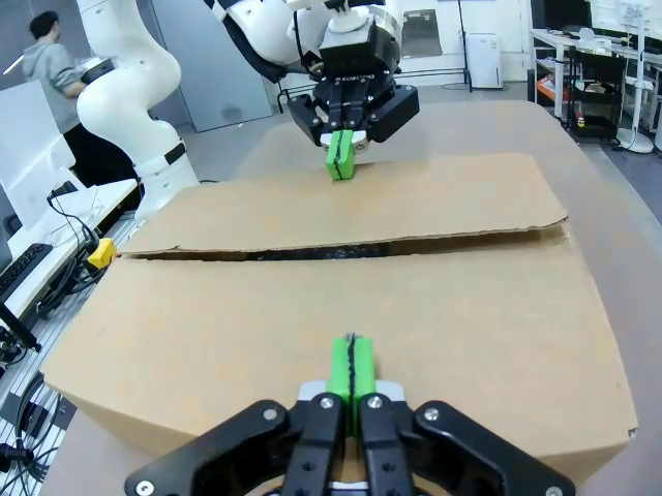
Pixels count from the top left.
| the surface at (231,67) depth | 3.37 m. |
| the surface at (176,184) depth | 0.70 m. |
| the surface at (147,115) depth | 0.60 m. |
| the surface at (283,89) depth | 3.81 m. |
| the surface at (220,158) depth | 3.04 m. |
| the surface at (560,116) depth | 2.27 m. |
